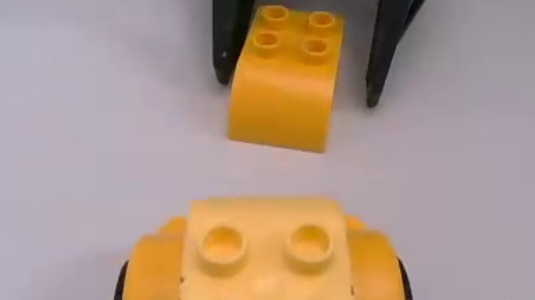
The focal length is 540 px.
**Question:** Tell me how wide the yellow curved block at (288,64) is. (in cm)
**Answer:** 3.1 cm

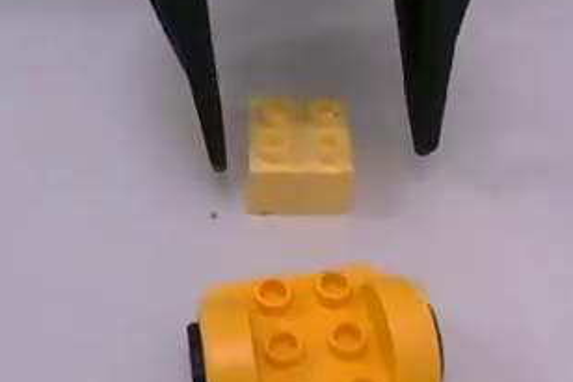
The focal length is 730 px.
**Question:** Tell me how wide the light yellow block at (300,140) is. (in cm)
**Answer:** 3.2 cm

